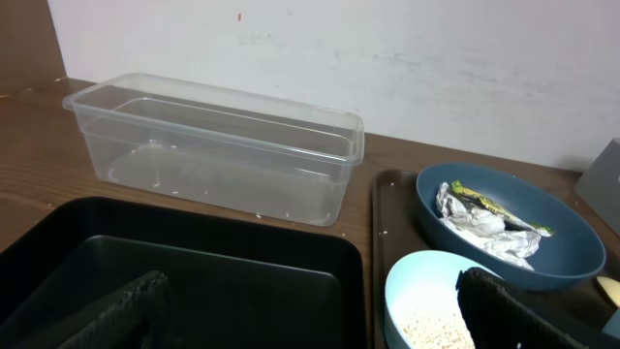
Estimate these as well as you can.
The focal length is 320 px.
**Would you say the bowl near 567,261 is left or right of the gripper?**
Right

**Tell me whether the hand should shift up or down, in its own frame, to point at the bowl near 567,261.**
Down

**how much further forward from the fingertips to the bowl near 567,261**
19.2 centimetres

